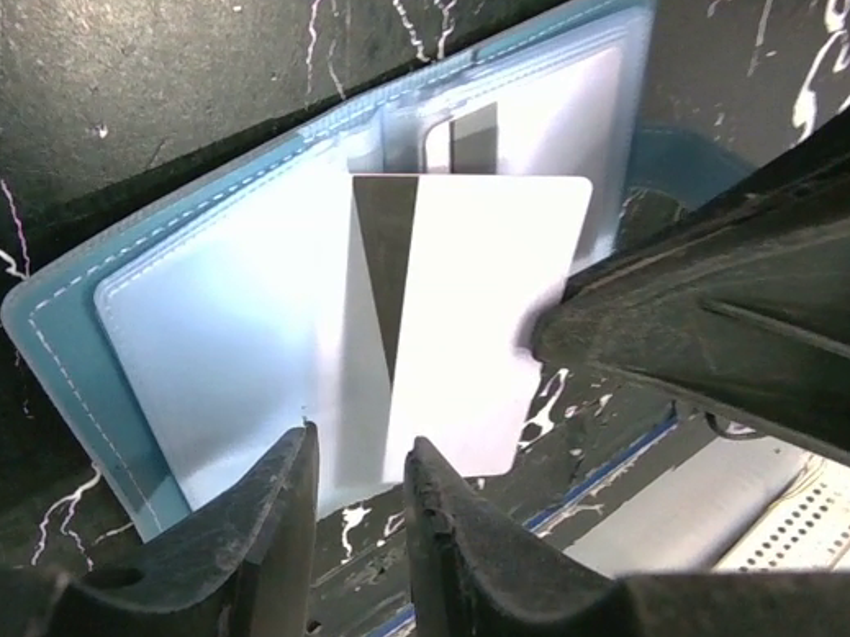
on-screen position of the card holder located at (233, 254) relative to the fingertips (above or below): above
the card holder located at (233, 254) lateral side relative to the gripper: left
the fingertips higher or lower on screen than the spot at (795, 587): higher
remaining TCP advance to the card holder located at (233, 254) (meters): 0.014
